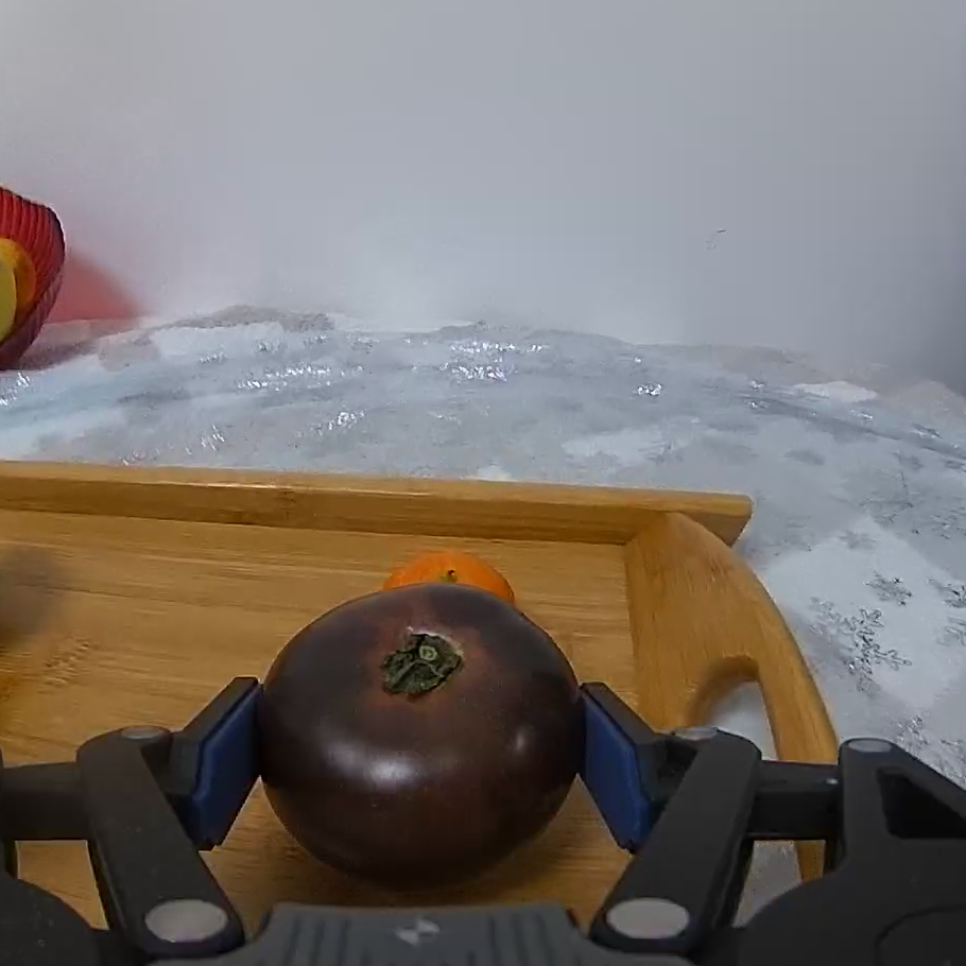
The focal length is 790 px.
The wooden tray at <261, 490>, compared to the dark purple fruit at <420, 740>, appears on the left side in the image.
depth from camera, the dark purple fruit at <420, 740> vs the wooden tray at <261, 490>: closer
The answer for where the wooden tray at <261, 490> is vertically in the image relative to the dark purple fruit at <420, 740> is up.
